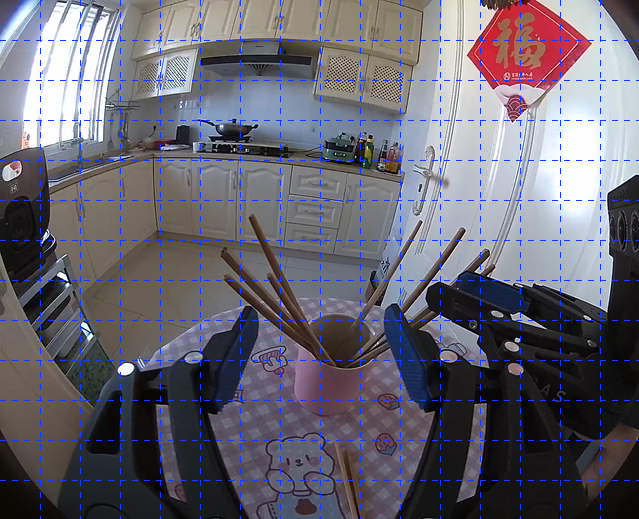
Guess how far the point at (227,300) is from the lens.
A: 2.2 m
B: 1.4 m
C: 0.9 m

B

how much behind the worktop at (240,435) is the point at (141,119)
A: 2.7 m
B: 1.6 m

B

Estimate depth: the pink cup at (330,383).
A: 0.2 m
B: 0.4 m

A

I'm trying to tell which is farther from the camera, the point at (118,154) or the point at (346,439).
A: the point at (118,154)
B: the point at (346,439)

A

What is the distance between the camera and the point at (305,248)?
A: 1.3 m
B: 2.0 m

B

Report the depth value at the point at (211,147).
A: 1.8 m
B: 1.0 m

A

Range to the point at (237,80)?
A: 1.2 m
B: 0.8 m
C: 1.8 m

C

